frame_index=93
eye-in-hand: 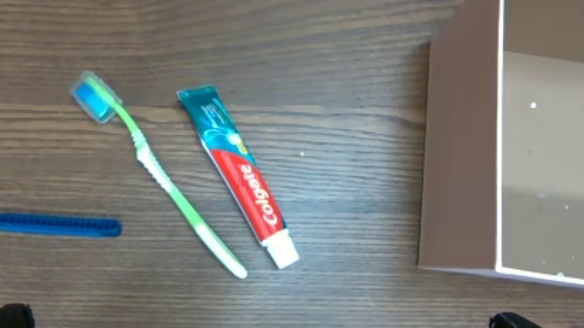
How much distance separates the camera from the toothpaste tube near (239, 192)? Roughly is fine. 32 cm.
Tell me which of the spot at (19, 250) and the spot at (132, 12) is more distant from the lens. The spot at (132, 12).
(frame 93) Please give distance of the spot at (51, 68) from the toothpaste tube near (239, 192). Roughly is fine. 17 cm.
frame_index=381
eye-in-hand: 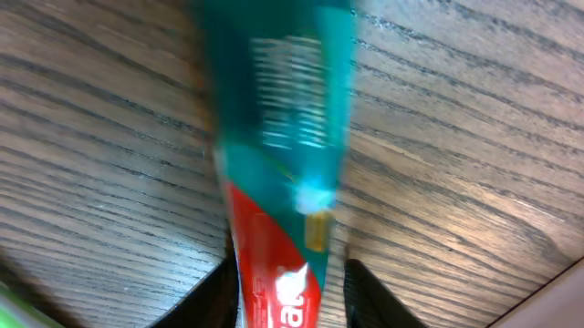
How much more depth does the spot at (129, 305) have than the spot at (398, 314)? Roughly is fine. 4 cm.
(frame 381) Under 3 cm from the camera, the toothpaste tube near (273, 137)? No.
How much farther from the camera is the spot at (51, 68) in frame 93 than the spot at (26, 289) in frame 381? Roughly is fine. 24 cm.
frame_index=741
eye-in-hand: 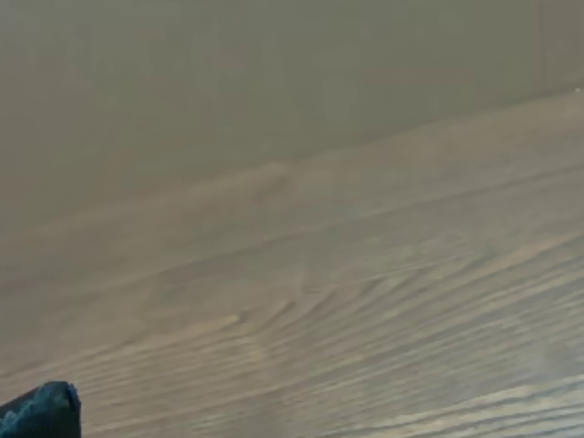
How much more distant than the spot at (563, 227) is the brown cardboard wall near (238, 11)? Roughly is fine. 15 cm.
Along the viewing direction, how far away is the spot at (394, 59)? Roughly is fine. 55 cm.
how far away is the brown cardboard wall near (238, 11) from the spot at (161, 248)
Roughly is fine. 23 cm.
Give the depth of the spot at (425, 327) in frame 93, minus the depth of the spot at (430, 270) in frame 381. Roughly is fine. 23 cm.
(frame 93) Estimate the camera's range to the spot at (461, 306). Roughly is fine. 34 cm.
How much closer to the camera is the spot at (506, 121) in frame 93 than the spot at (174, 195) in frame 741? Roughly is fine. 25 cm.
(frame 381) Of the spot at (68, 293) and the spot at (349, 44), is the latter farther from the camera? No.
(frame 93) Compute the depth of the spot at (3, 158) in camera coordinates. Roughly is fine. 32 cm.
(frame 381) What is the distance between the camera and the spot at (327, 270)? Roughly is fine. 10 cm.
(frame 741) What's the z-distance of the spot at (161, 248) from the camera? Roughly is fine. 53 cm.
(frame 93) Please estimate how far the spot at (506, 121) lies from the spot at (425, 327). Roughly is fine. 17 cm.
